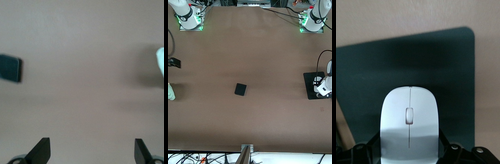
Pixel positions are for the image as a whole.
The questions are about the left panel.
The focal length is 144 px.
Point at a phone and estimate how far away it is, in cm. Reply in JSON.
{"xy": [8, 68], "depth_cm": 45.4}
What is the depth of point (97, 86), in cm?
47.2
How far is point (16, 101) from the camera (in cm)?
50.1
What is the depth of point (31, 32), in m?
0.438
